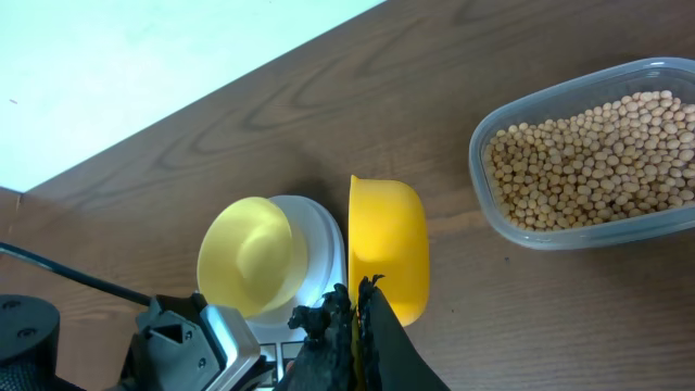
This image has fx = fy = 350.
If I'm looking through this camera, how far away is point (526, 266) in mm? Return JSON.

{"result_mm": 299}

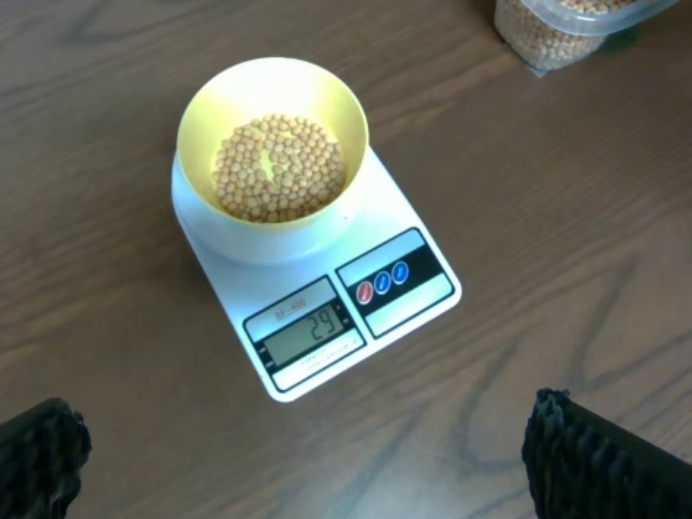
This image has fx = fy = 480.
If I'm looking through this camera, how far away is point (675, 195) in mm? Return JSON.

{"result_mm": 387}

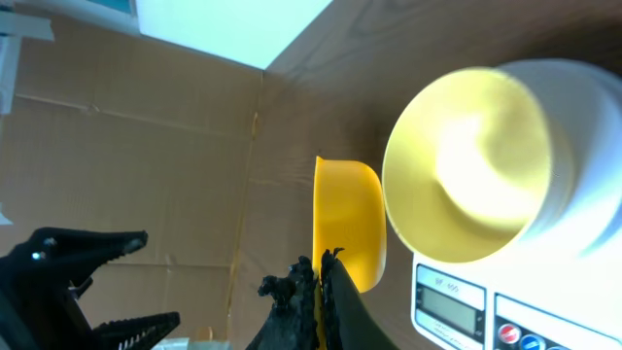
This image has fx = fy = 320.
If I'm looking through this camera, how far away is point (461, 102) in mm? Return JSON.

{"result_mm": 210}

